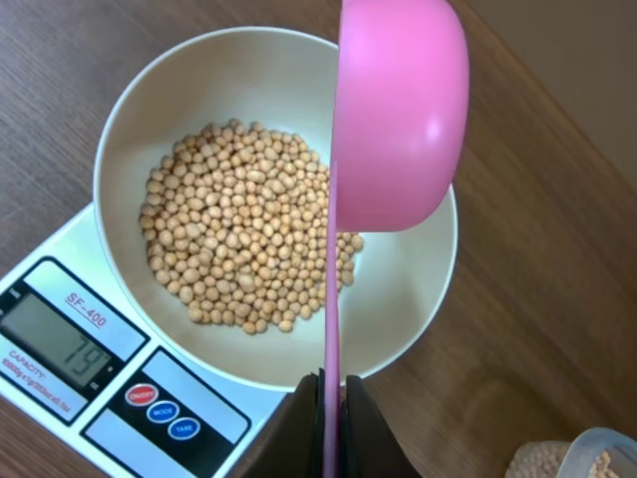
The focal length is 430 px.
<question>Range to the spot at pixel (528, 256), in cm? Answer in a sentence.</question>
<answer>Measured from the camera, the spot at pixel (528, 256) is 37.7 cm away.</answer>
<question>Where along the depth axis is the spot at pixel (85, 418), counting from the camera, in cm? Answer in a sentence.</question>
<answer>From the lens, the spot at pixel (85, 418) is about 21.8 cm away.</answer>
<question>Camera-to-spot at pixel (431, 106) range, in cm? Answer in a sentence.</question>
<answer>As far as I can tell, the spot at pixel (431, 106) is 9.9 cm from the camera.</answer>
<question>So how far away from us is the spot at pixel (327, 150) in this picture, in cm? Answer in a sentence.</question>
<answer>The spot at pixel (327, 150) is at a depth of 26.3 cm.</answer>
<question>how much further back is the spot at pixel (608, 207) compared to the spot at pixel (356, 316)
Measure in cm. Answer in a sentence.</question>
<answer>The offset in depth of the spot at pixel (608, 207) relative to the spot at pixel (356, 316) is 19.7 cm.</answer>
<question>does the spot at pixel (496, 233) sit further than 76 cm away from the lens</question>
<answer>no</answer>
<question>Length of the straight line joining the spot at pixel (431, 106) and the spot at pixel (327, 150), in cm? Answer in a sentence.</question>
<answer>Going straight from the spot at pixel (431, 106) to the spot at pixel (327, 150) covers 16.6 cm.</answer>
